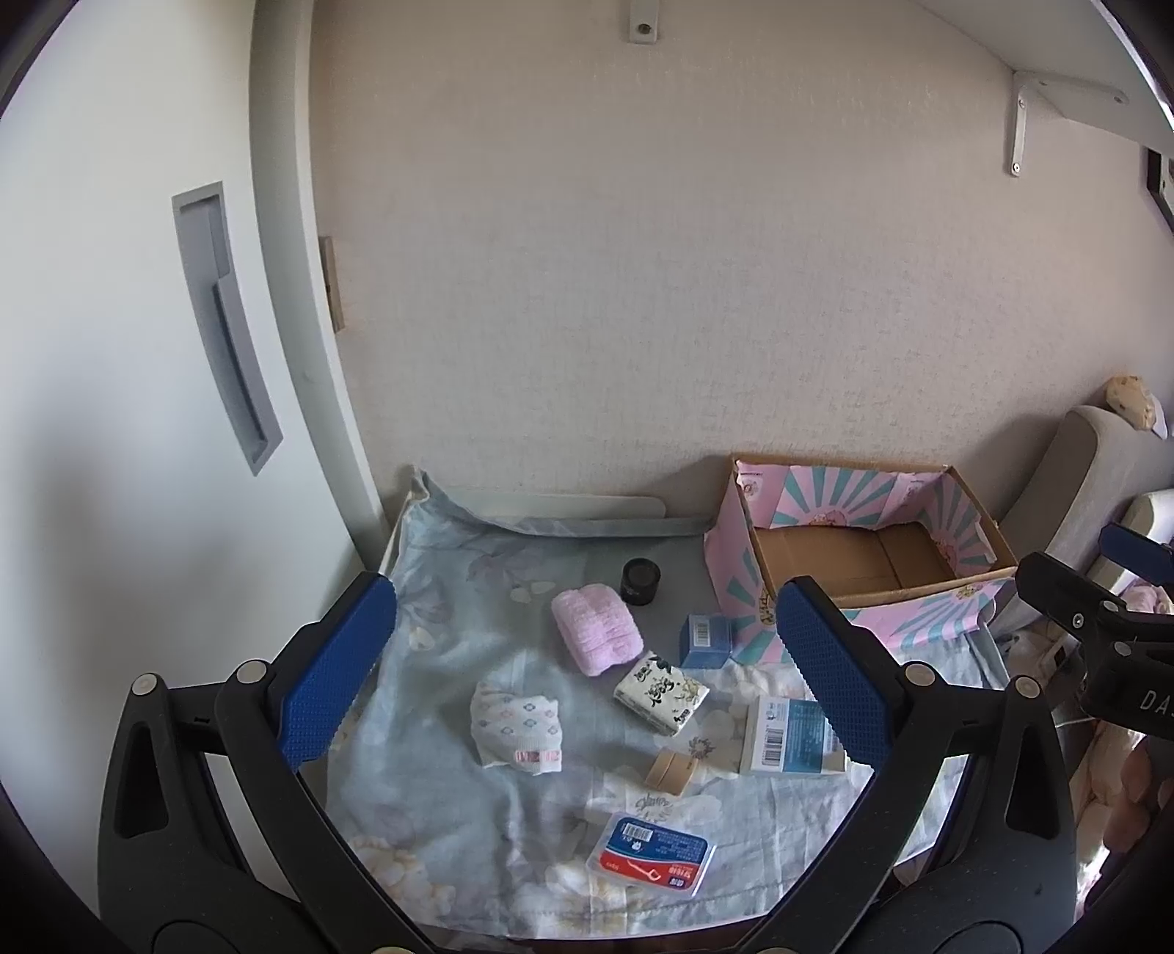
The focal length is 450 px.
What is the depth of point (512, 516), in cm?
50.5
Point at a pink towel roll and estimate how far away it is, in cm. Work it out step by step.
Position in the image: (594, 630)
Opposite edges: (563, 640), (630, 612)
Size in the image = √((630 − 563)² + (640 − 612)²) = 73 px
True size ≈ 6.5 cm
Depth = focal length × true size ÷ size in the image = 450 × 6.5 ÷ 73 = 40.1 cm
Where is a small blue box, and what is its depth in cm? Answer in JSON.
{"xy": [706, 641], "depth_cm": 37.3}
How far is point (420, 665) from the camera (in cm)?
37.9
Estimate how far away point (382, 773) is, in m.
0.290
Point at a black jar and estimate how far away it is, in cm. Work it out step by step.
Position in the image: (640, 581)
Opposite edges: (636, 606), (643, 558)
Size in the image = √((643 − 636)² + (606 − 558)²) = 49 px
True size ≈ 5.0 cm
Depth = focal length × true size ÷ size in the image = 450 × 5.0 ÷ 49 = 45.9 cm
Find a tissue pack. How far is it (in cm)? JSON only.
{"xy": [660, 694], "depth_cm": 34.9}
